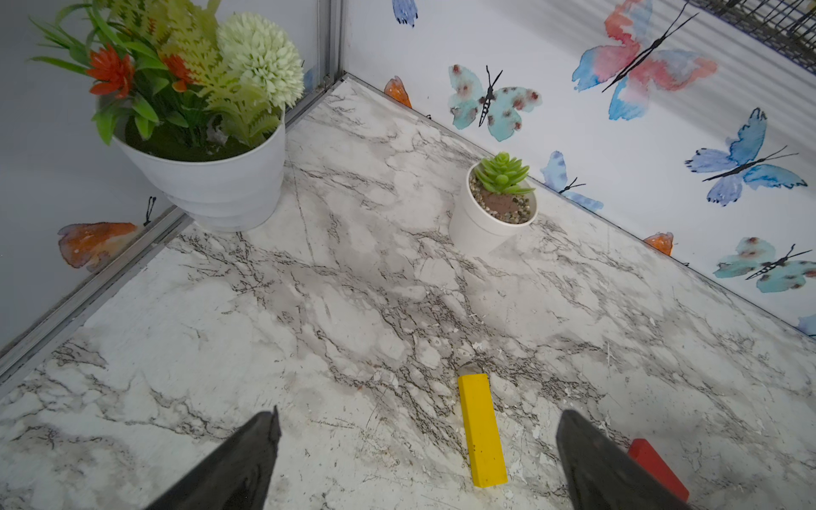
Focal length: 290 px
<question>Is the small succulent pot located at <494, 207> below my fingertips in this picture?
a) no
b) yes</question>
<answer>a</answer>
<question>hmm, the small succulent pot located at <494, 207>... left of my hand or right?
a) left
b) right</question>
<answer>b</answer>
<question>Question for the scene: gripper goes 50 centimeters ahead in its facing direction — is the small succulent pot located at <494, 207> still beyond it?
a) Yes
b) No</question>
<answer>b</answer>
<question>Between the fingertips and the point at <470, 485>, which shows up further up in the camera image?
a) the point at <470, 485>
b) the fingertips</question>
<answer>b</answer>
